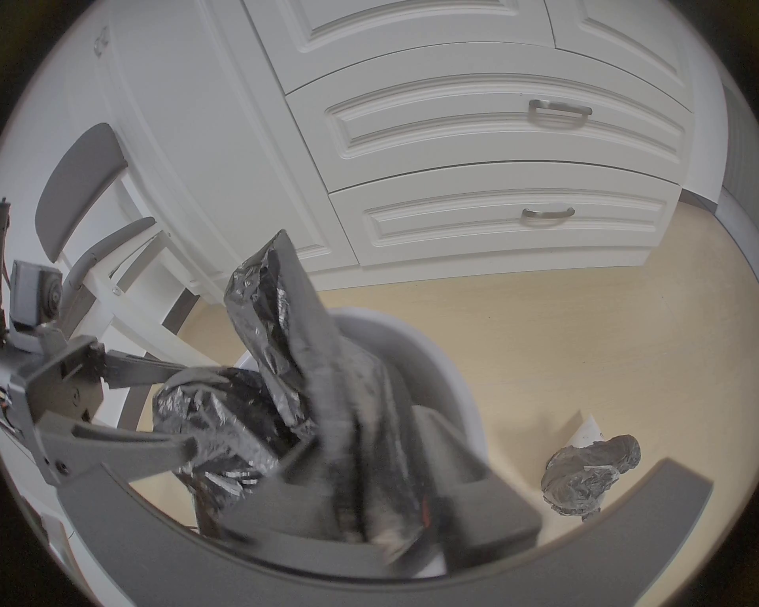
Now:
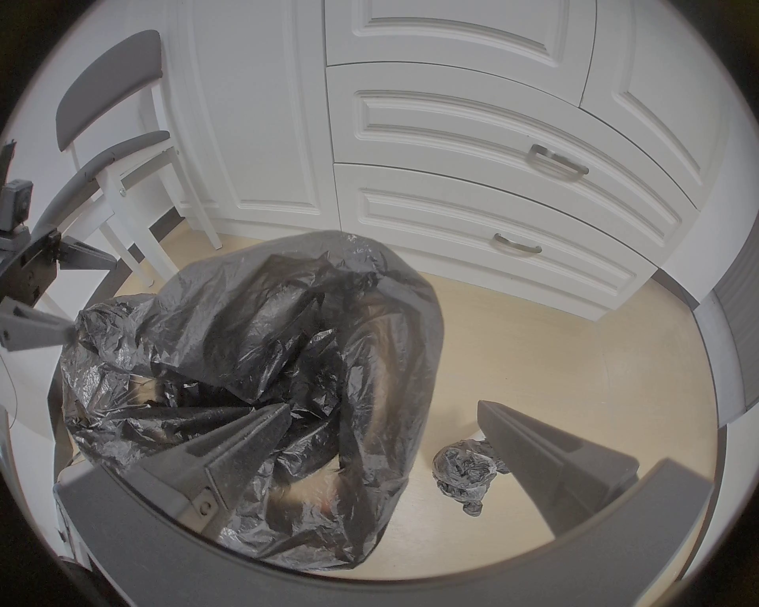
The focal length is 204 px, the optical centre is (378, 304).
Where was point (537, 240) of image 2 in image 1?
[564, 201]
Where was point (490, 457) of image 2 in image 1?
[610, 464]
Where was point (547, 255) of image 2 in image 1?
[580, 214]
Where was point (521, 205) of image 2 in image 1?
[539, 170]
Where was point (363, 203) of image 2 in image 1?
[372, 225]
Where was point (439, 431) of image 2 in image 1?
[533, 446]
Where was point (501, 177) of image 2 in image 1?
[508, 147]
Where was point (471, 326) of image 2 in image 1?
[529, 317]
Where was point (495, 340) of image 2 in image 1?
[558, 324]
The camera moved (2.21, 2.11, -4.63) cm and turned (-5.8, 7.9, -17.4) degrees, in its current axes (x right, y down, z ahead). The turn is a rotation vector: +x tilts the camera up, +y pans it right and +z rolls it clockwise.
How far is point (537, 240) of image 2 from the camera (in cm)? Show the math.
Match in image 1: (564, 201)
Lens distortion: too large to triangulate
Depth by eye: about 34.7 cm
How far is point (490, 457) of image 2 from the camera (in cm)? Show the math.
Match in image 1: (610, 464)
Lens distortion: too large to triangulate
Depth by eye: about 17.1 cm
